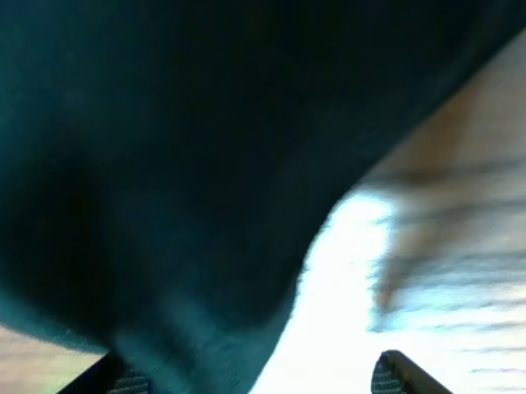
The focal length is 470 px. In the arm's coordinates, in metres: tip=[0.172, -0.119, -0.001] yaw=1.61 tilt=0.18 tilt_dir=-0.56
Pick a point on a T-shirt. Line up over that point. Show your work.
T-shirt: at (161, 114)
Where the gripper would land: (264, 331)
Gap right in the image ≈ -0.016 m
Gap up in the image ≈ 0.052 m
Image right, in the arm's axes = (cos(yaw), sin(yaw)) = (cos(1.61), sin(1.61)) = (-0.039, 0.999)
Image up, in the arm's axes = (-sin(yaw), cos(yaw)) = (-0.999, -0.039)
Move = gap right × image right + gap up × image up = -0.016 × (-0.039, 0.999) + 0.052 × (-0.999, -0.039) = (-0.051, -0.018) m
New position = tip + move = (0.172, -0.119) + (-0.051, -0.018) = (0.121, -0.137) m
Distance to move = √((-0.051)² + (-0.018)²) = 0.054 m
Lined up before moving (within 0.02 m)? 0.054 ≥ 0.02, so no
